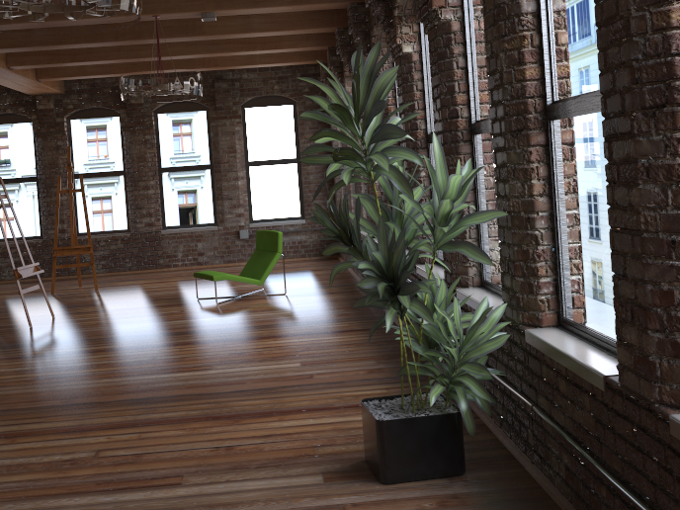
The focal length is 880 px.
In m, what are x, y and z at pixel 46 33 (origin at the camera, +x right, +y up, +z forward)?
(-1.53, 1.16, 4.46)

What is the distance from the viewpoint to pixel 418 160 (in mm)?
4016

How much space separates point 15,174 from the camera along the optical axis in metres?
14.6

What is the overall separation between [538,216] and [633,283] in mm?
1259

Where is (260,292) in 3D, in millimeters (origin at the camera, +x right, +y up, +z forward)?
(-1025, -472, 11303)

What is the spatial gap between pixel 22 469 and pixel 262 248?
653cm

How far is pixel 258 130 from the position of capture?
14.9 meters

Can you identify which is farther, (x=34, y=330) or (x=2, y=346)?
(x=34, y=330)

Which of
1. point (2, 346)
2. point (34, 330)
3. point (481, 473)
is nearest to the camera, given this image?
point (481, 473)

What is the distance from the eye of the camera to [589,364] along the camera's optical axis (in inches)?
135

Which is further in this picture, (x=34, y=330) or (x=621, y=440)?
(x=34, y=330)

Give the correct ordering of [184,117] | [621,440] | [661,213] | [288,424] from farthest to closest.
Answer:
1. [184,117]
2. [288,424]
3. [621,440]
4. [661,213]

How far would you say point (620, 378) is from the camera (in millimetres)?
3118

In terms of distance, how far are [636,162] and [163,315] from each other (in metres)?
7.71

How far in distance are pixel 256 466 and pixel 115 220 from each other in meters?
10.8

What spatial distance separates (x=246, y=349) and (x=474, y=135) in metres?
3.14

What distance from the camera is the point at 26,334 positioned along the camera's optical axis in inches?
362

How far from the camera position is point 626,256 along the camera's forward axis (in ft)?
9.69

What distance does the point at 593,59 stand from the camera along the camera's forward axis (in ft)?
11.7

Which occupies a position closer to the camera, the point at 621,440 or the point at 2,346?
the point at 621,440

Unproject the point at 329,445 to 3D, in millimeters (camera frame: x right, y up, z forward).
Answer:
(-59, -1036, 4887)

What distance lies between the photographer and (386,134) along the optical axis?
393cm

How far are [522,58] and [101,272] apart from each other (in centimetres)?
1171
